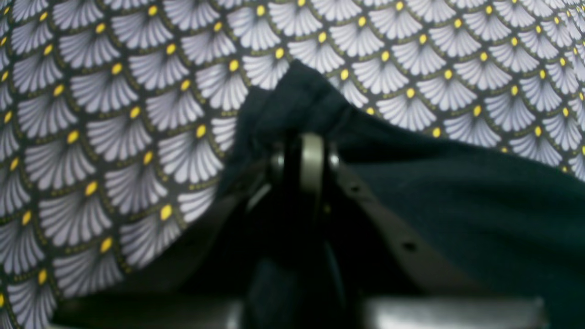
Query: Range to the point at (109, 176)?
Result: 15.3 cm
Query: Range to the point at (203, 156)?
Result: 15.9 cm
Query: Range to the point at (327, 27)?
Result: 18.2 cm
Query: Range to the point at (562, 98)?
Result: 18.1 cm
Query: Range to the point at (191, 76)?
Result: 17.1 cm
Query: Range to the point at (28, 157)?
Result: 15.3 cm
